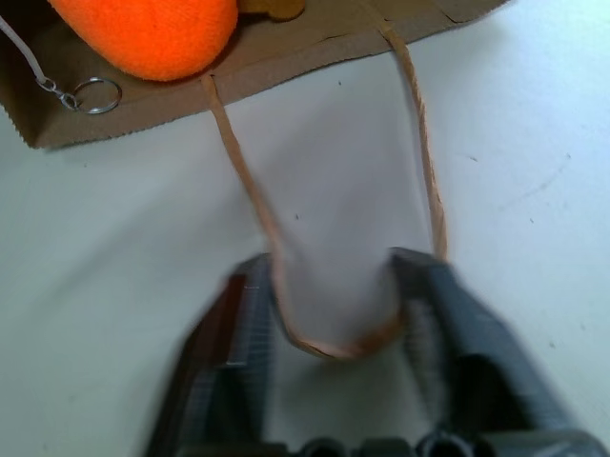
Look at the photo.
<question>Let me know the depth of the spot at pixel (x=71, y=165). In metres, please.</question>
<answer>It's 0.141 metres away.</answer>
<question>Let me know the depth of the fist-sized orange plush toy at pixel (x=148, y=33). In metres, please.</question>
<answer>It's 0.126 metres away.</answer>
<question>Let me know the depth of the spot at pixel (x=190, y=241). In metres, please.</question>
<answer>It's 0.122 metres away.</answer>
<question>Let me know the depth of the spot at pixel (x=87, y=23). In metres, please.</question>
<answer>It's 0.121 metres away.</answer>
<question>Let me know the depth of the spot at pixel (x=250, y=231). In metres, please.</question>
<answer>It's 0.122 metres away.</answer>
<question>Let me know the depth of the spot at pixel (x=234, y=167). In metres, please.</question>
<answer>It's 0.134 metres away.</answer>
